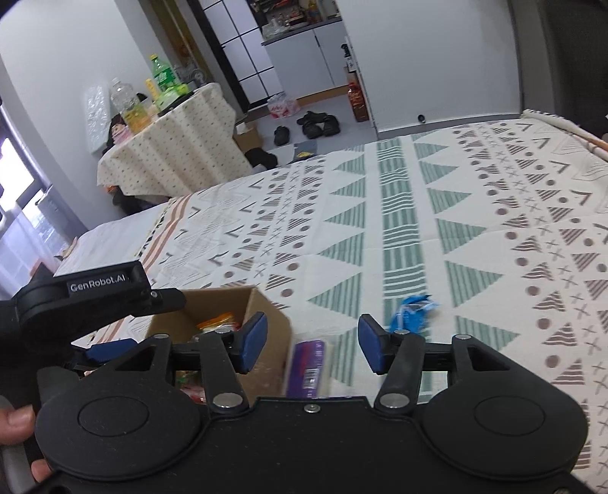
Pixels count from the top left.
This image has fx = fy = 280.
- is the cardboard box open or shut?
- open at the top
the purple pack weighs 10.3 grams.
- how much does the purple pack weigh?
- it weighs 10.3 grams.
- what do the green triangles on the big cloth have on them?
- they're filled with thin stripes.
- How far is it from the purple pack at <306, 369> over to the crinkled blue pack at <412, 309>?
- approximately 12.8 centimeters
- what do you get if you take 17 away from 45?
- 45 minus 17 is 28.
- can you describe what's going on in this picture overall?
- a black gripper with blue tips is held over a large surface covered in a patterned cloth, with a cardboard box, a purple pack and a crumpled blue item on it. behind it there's a small cloth-covered table with bottles, white walls and some dark shoes on the floor.
